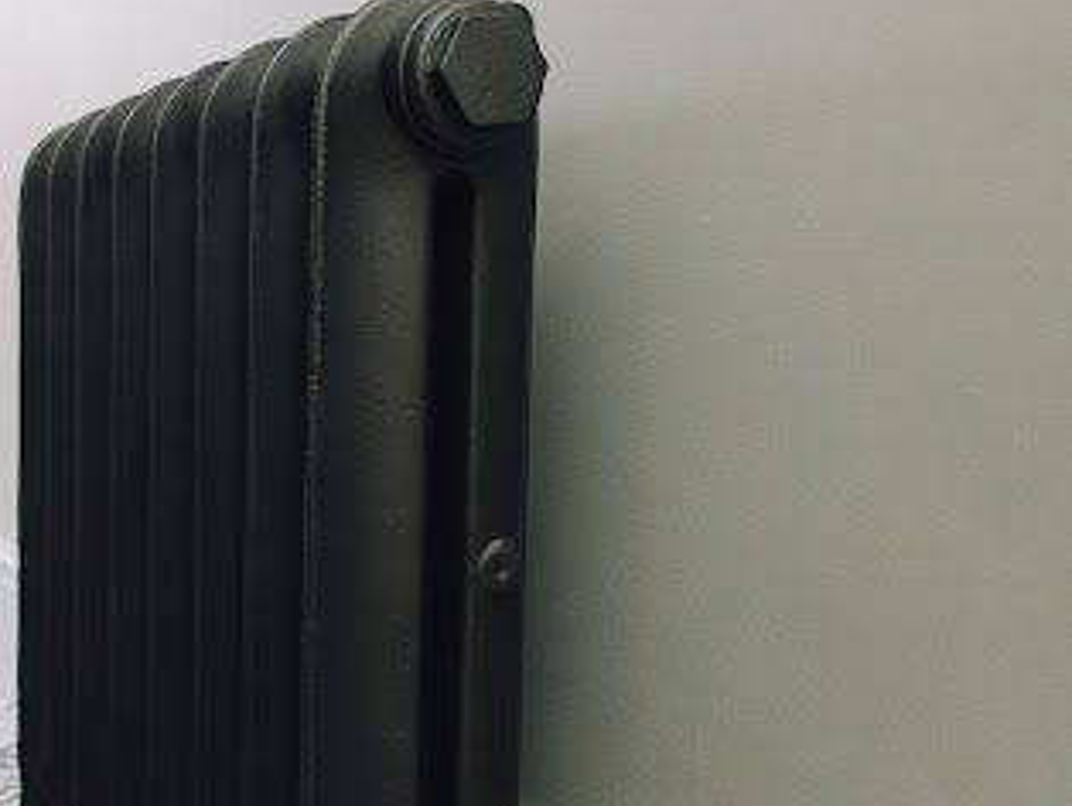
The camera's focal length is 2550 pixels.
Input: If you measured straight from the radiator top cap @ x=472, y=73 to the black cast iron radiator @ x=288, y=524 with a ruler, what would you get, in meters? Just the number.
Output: 0.244
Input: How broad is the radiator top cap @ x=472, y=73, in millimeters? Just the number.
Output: 74
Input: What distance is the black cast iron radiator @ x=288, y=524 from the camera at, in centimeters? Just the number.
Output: 125.5
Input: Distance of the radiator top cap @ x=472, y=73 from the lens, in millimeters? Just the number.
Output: 1157
